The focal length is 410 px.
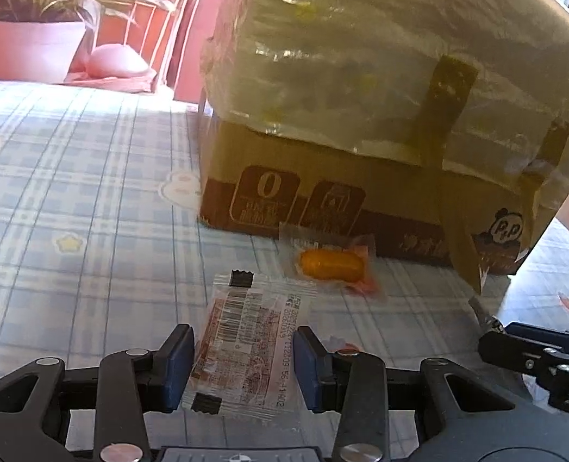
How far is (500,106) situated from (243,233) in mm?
187

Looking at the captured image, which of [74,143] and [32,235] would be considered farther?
[74,143]

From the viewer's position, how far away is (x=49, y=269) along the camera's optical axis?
0.187 meters

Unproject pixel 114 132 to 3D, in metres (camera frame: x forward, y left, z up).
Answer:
(0.319, 0.143, 0.085)

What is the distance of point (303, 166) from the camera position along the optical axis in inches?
9.13

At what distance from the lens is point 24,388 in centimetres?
7.3

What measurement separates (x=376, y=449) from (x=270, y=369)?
87 mm

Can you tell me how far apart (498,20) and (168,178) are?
0.807 ft

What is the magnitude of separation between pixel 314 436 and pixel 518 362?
127 mm

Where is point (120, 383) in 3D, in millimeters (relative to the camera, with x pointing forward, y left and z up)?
(79, 35, -34)

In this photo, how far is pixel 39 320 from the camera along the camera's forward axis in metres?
0.162

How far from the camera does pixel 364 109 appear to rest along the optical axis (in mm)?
212

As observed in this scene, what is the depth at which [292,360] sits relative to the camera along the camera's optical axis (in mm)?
148

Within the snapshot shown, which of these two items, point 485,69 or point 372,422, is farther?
point 485,69

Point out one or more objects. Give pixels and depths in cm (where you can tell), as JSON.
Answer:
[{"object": "cardboard box", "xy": [357, 197], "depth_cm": 25.1}, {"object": "clear wrapper", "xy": [330, 265]}, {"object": "red label", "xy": [243, 344], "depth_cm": 15.0}]

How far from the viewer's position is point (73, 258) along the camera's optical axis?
19.9 cm

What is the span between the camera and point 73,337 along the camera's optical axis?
0.163 meters
